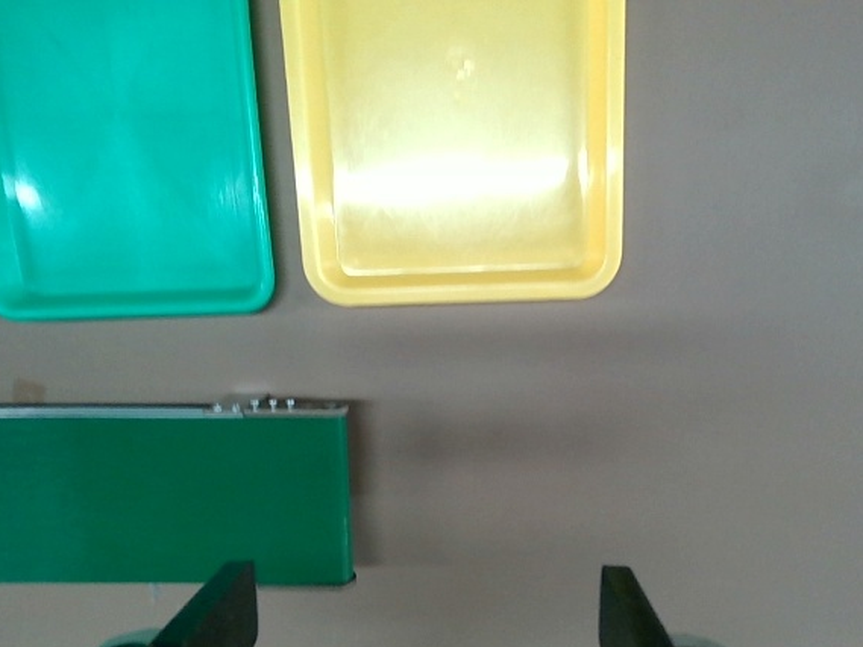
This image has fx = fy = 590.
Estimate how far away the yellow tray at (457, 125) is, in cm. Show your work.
True size: about 26.4 cm
Opposite edges: (294, 153), (622, 153)
Size in the image = 622 - 294 = 328 px
Distance from the camera = focal length * true size / size in the image = 590 * 26.4 / 328 = 47.5 cm
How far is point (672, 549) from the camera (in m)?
0.564
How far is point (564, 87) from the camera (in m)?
0.480
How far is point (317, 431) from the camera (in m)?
0.475
